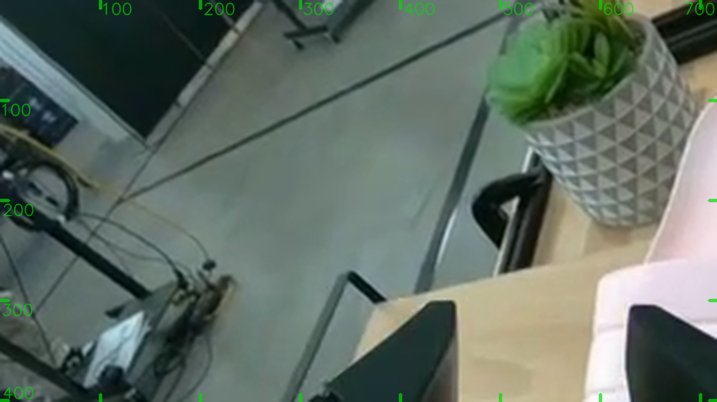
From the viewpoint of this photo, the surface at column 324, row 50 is 4.43 m away.
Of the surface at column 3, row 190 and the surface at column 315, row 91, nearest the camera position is the surface at column 3, row 190.
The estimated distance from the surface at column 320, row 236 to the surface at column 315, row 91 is 1.37 m.
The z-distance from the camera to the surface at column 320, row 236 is 2.86 m.
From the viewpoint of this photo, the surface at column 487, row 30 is 3.09 m away.
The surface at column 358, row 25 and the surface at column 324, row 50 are 0.26 m apart.
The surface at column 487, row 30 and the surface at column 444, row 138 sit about 0.67 m from each other.
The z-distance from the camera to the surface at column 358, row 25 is 4.32 m.
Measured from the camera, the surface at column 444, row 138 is 2.70 m away.
